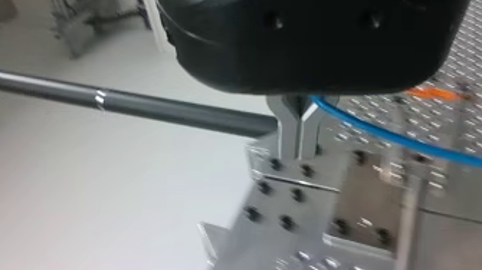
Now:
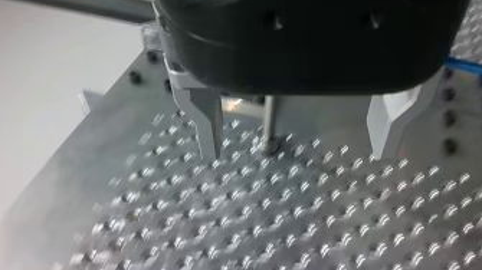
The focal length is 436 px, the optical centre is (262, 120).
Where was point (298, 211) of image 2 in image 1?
out of view
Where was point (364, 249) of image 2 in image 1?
out of view
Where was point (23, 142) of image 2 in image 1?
[120, 213]
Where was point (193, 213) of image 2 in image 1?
out of view
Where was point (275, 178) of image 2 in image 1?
out of view
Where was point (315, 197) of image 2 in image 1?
out of view
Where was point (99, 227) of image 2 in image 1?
out of view
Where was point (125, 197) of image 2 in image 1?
out of view
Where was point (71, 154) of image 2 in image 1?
out of view
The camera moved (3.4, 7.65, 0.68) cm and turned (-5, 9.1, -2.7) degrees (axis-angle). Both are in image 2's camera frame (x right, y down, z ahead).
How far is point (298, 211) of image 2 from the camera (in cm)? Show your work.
Match in image 1: out of view, so can't triangulate
Depth ≈ 26.5 cm
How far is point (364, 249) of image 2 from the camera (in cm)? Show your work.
Match in image 1: out of view, so can't triangulate
Depth ≈ 24.9 cm
